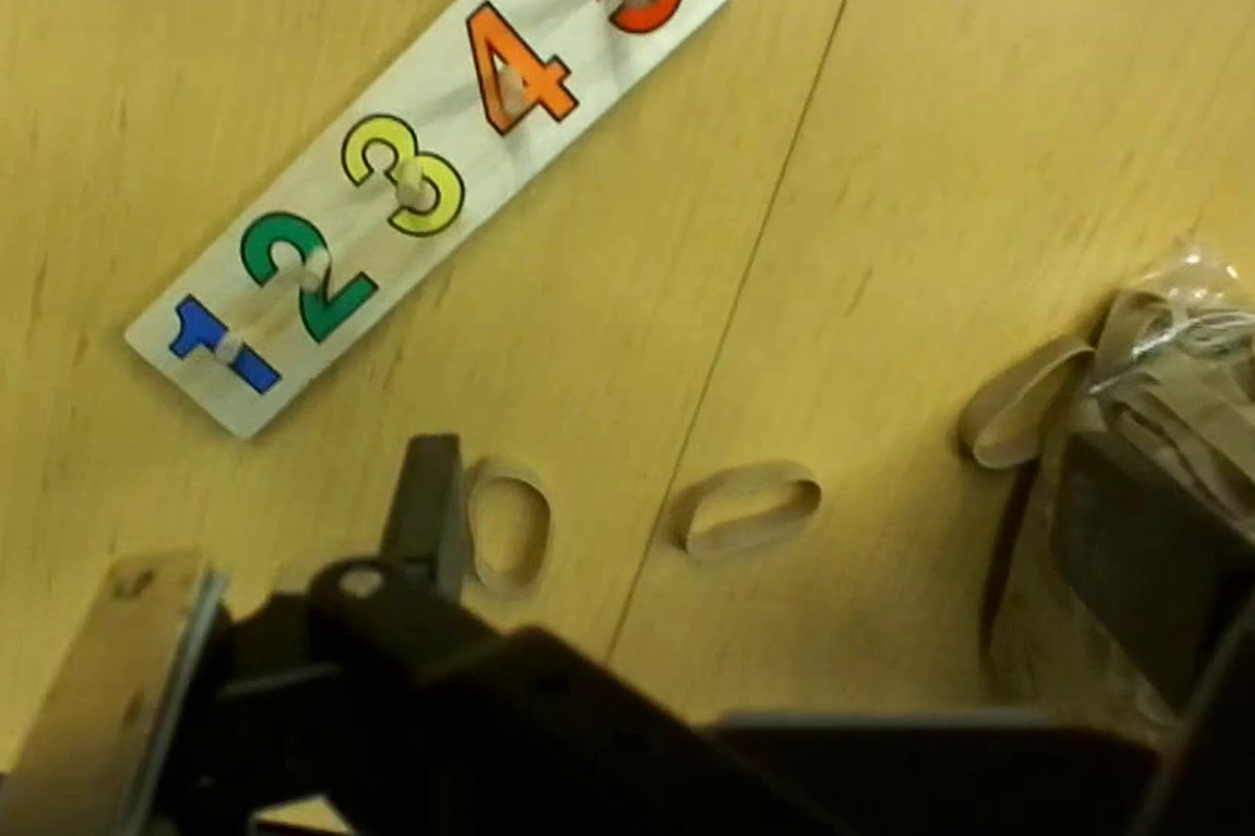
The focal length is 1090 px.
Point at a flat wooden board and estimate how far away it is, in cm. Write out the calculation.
Pixel: (348, 195)
Edges: (368, 88), (493, 213)
Apparent size = √((493 − 368)² + (213 − 88)²) = 177 px
True size ≈ 5.2 cm
Distance = focal length × true size / apparent size = 1090 × 5.2 / 177 = 32.0 cm
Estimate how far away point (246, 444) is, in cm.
37.5
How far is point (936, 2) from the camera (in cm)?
33.0
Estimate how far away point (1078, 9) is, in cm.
33.2
